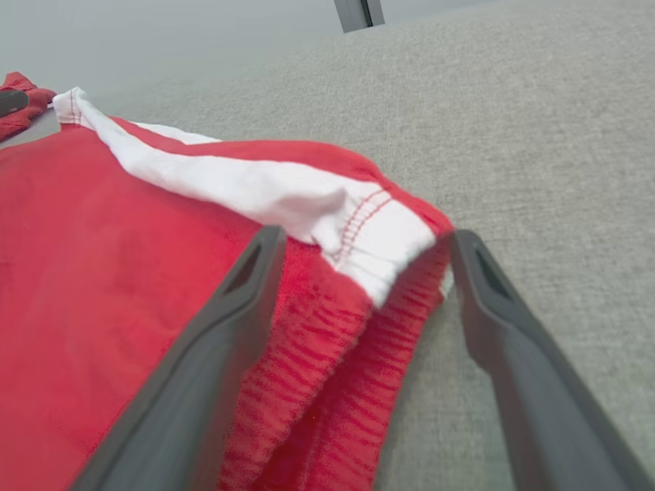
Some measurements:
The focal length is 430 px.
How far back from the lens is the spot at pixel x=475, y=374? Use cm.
~11.1cm.
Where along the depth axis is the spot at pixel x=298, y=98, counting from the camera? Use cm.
~24.8cm.
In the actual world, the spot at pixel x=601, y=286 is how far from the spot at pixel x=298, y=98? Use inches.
~7.6in.
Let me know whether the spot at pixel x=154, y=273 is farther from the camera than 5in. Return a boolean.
True
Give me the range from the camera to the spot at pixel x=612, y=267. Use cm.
~11.4cm.
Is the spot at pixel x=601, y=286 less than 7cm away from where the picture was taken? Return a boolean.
False
